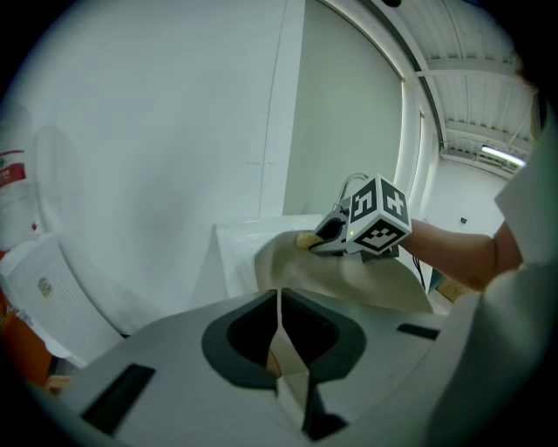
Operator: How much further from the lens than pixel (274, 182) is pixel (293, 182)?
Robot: 19.4 cm
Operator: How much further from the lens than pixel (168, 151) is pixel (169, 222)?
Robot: 7.0 cm
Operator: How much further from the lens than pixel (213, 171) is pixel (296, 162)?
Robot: 25.5 cm
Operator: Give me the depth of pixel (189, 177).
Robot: 33.9 cm
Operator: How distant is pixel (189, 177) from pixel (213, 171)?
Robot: 7.4 cm
